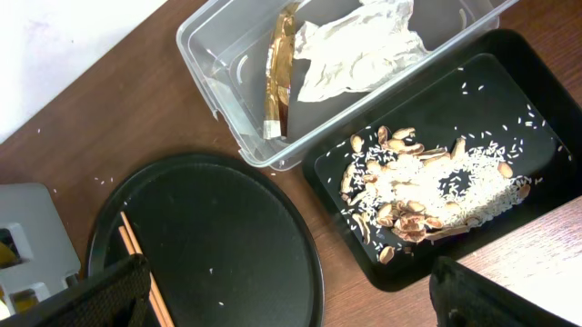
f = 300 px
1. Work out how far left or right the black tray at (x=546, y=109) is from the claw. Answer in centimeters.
28.4 cm to the right
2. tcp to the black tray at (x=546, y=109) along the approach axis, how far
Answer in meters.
0.249 m
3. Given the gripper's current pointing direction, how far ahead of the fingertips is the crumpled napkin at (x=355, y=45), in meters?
0.316 m
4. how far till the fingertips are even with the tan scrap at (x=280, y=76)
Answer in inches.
12.4 in
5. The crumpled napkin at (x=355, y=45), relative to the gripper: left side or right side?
right
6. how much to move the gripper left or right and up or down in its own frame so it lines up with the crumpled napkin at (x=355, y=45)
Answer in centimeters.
7.9 cm to the right / 5.2 cm up
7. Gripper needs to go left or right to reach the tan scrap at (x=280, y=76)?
left
